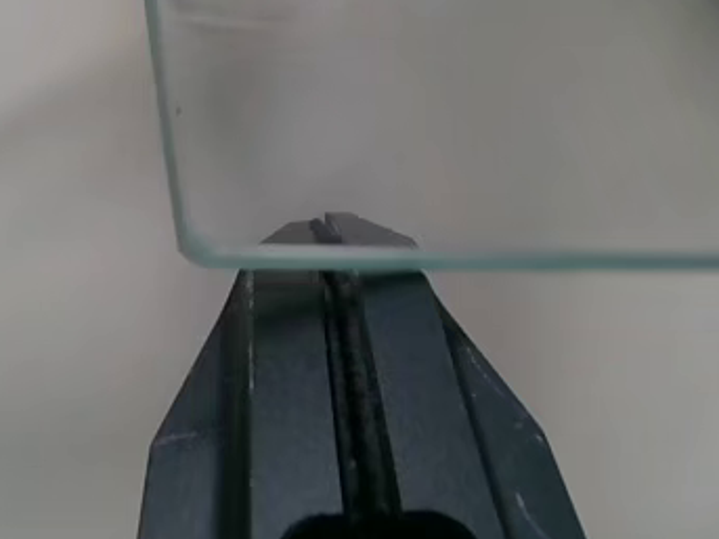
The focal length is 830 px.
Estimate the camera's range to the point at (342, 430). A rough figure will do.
6 cm.
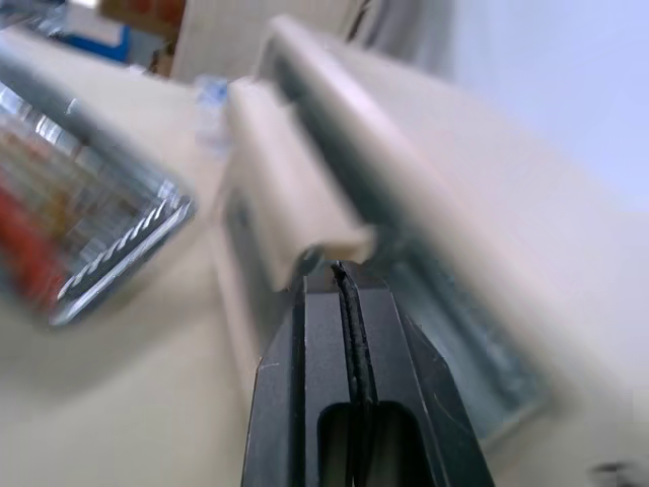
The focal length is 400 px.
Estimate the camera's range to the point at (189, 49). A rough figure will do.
97 cm.
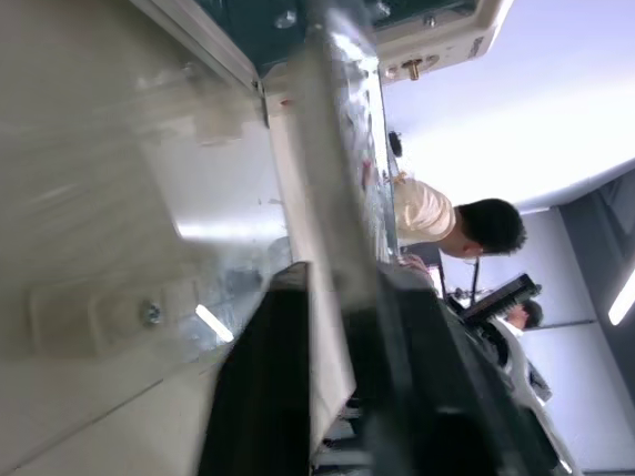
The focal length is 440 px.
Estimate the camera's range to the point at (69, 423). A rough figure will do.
13 cm.
